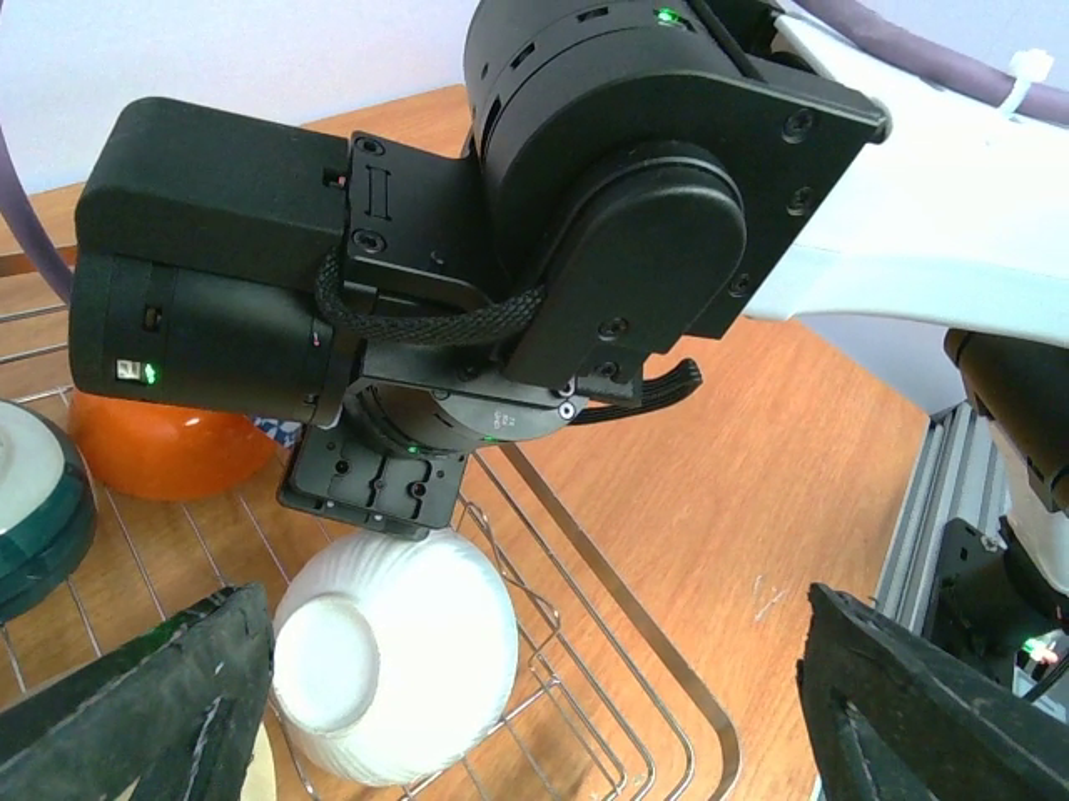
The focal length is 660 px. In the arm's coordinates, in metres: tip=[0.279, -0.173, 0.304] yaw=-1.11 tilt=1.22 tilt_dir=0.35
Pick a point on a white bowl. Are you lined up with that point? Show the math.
White bowl: at (398, 643)
Where the gripper would land, going straight down: below the picture
Gap right in the picture ≈ -0.002 m
Gap up in the picture ≈ 0.064 m
Picture right, in the arm's axes = (cos(yaw), sin(yaw)) = (cos(-1.11), sin(-1.11)) = (0.445, -0.896)
Picture up, in the arm's axes = (-sin(yaw), cos(yaw)) = (0.896, 0.445)
Move = gap right × picture right + gap up × picture up = -0.002 × (0.445, -0.896) + 0.064 × (0.896, 0.445) = (0.056, 0.030) m
New position = tip + move = (0.279, -0.173) + (0.056, 0.030) = (0.335, -0.143) m
Length of the move = √(0.056² + 0.030²) = 0.064 m
Lined up (within 0.02 m)? 0.064 ≥ 0.02, so no
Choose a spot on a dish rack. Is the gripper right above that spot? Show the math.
Dish rack: at (610, 718)
Where the gripper would land, going straight down: below the picture
Gap right in the picture ≈ 0.144 m
Gap up in the picture ≈ 0.086 m
Picture right, in the arm's axes = (cos(yaw), sin(yaw)) = (cos(-1.11), sin(-1.11)) = (0.445, -0.896)
Picture up, in the arm's axes = (-sin(yaw), cos(yaw)) = (0.896, 0.445)
Move = gap right × picture right + gap up × picture up = 0.144 × (0.445, -0.896) + 0.086 × (0.896, 0.445) = (0.141, -0.091) m
New position = tip + move = (0.279, -0.173) + (0.141, -0.091) = (0.420, -0.264) m
Length of the move = √(0.141² + (-0.091)²) = 0.168 m
Lined up (within 0.02 m)? 0.168 ≥ 0.02, so no
